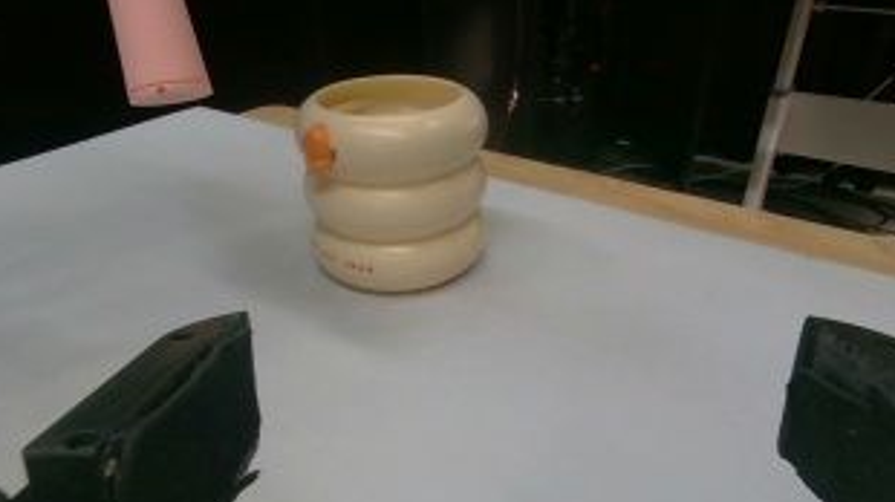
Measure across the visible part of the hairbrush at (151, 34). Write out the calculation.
Physical span ≈ 2.6 cm
Endpoints: (118, 41), (191, 26)
Span in the image = sqrt((191 - 118)^2 + (41 - 26)^2) = 75 px
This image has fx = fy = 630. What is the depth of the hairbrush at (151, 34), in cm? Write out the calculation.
Depth = focal length * physical span / span in the image = 630 * 2.6 / 75 = 21.8 cm
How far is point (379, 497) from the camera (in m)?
0.24
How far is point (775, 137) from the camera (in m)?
1.55
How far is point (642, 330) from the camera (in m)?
0.32
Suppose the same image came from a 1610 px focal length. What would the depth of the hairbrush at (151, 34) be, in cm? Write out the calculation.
Depth = focal length * physical span / span in the image = 1610 * 2.6 / 75 = 55.8 cm
